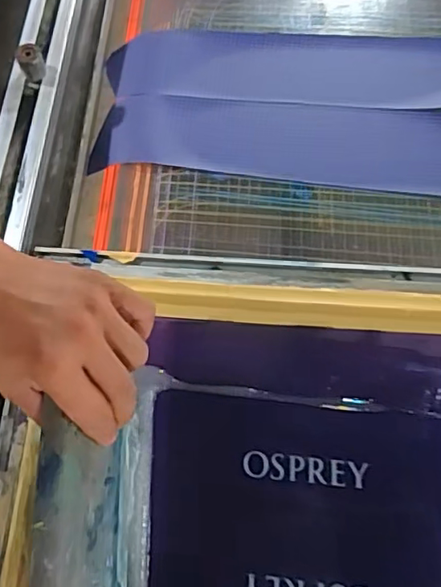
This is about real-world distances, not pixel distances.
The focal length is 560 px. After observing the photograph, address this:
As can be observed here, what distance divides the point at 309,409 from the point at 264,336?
0.067m

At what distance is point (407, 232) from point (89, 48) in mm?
394

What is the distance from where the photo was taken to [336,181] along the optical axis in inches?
21.74

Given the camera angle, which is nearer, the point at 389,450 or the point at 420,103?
the point at 389,450

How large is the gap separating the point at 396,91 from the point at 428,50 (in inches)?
2.72

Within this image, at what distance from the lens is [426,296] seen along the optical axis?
1.593 ft

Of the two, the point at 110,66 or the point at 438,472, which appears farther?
the point at 110,66

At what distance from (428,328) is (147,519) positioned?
0.890 feet

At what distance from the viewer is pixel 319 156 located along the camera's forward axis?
561 millimetres

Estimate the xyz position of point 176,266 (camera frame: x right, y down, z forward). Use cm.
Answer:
(-3.9, -2.5, 48.1)

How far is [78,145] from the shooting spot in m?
0.552

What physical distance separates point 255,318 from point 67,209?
0.210 m

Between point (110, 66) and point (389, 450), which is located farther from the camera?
point (110, 66)

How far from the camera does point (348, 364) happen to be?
0.478 metres

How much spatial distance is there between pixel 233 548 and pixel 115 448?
125mm

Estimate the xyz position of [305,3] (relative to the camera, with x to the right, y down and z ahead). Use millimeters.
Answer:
(98, -337, 629)

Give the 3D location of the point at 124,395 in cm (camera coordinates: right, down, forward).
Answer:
(-5.9, 6.1, 34.4)

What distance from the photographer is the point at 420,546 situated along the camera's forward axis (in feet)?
1.423

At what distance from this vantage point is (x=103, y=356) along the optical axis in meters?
0.326

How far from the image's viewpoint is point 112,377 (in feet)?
1.093

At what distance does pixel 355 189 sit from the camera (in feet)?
1.813

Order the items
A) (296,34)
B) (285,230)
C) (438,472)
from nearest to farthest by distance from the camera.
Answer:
(438,472) → (285,230) → (296,34)

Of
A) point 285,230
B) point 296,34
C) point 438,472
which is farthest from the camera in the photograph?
point 296,34
